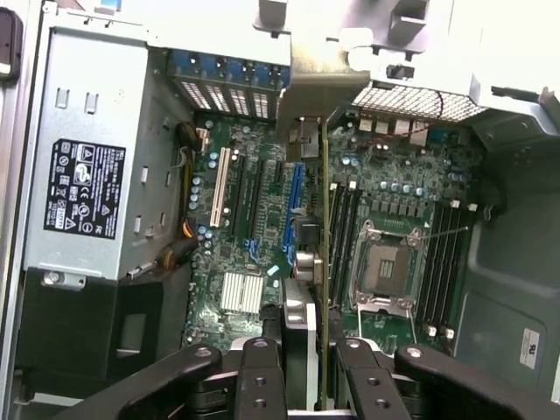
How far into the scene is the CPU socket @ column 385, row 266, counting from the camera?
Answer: 38.8 cm.
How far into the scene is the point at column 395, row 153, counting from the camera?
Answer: 38.5 cm.
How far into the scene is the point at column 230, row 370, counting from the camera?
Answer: 9.9 cm.
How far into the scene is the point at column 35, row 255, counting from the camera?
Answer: 23.8 cm.
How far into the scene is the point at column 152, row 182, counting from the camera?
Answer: 28.6 cm.
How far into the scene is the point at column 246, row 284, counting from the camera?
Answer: 38.2 cm.
